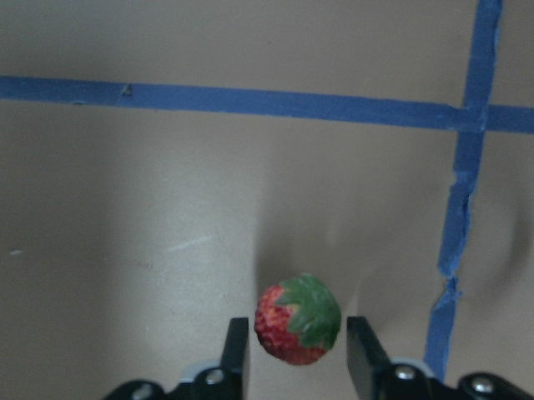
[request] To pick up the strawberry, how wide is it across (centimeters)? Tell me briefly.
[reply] roughly 3.3 cm
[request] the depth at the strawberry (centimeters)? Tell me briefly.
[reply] I'd say 13.8 cm.
